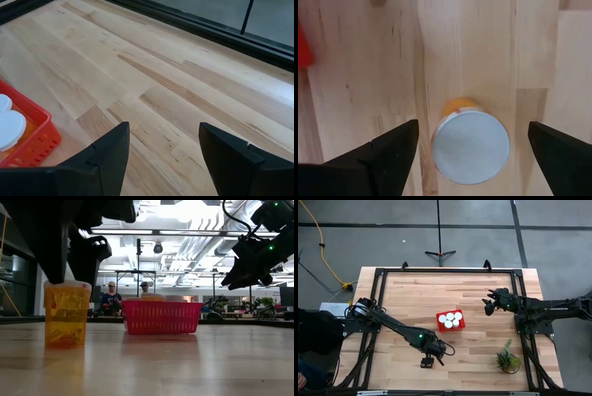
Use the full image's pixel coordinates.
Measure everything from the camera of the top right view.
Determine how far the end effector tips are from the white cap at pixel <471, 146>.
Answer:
Close to 1.2 cm.
